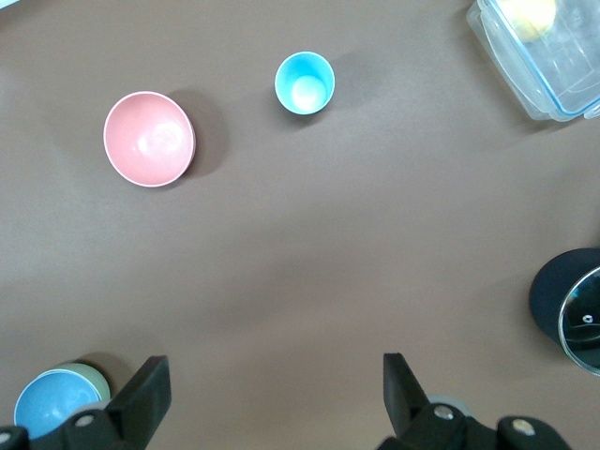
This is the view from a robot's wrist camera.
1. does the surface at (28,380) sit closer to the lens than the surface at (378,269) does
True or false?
false
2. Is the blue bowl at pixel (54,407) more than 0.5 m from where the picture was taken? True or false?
true
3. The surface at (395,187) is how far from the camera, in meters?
0.552
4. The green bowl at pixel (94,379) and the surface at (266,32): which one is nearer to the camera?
surface at (266,32)
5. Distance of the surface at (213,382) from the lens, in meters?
0.641
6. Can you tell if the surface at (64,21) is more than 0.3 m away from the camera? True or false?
true
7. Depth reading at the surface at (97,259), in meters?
0.618
